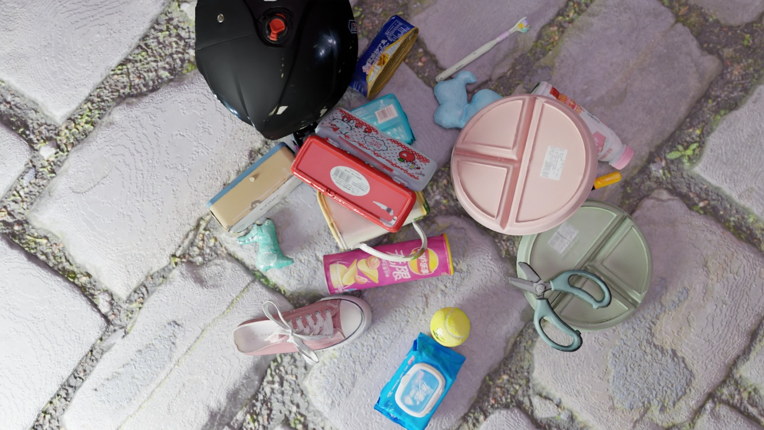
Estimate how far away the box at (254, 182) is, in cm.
92.7
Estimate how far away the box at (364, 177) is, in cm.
87.3
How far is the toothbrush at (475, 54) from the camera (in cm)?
95.9
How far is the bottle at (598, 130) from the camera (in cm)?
92.3
